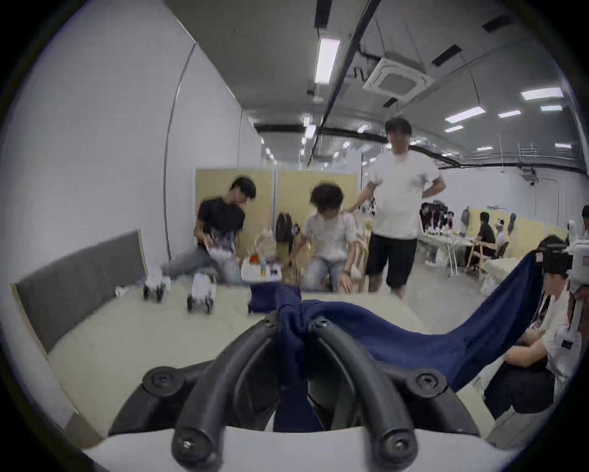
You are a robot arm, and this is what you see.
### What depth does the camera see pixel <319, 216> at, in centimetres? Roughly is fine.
The depth is 148 centimetres.

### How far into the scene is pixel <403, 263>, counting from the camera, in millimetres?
Depth: 1169 millimetres.

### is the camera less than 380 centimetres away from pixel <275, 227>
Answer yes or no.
Yes

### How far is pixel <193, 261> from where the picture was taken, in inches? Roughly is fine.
Approximately 51 inches.

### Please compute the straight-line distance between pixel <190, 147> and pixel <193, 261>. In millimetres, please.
Just about 1423 millimetres.

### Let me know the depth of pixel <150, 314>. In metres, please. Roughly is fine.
Close to 0.70 metres.

